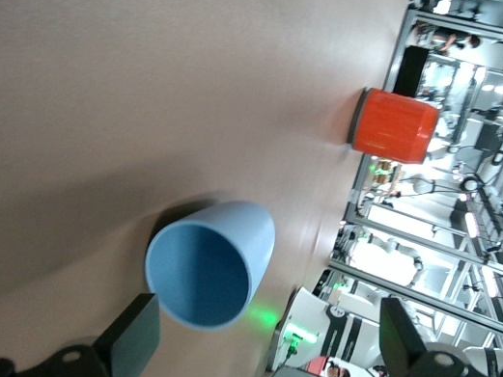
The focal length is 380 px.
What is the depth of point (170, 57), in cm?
22.0
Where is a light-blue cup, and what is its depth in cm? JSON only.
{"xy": [208, 259], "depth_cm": 30.3}
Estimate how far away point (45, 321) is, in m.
0.191
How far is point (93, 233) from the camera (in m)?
0.204
